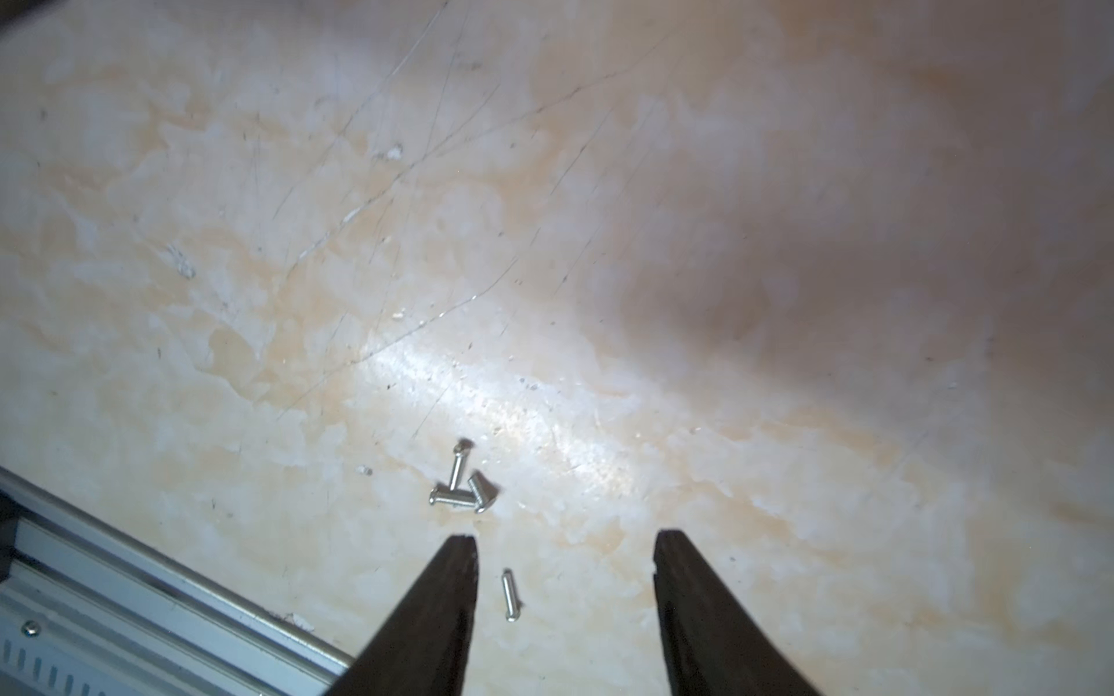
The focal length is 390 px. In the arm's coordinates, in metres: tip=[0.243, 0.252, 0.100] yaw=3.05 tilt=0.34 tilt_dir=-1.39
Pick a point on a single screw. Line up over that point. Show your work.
Single screw: at (509, 596)
Going straight down, the gripper lands at: (579, 430)
Error right in the picture ~ -0.036 m
Error up in the picture ~ -0.087 m
Picture right, in the arm's axes = (cos(yaw), sin(yaw)) = (cos(3.05), sin(3.05)) = (-0.996, 0.091)
Picture up, in the arm's axes = (-sin(yaw), cos(yaw)) = (-0.091, -0.996)
Move = error right * picture right + error up * picture up = -0.036 * (-0.996, 0.091) + (-0.087) * (-0.091, -0.996) = (0.044, 0.083) m
Goal = tip + move = (0.243, 0.252) + (0.044, 0.083) = (0.287, 0.335) m
Distance to move = sqrt(0.044**2 + 0.083**2) = 0.094 m
Lined up already (within 0.02 m)? 0.094 >= 0.02, so no
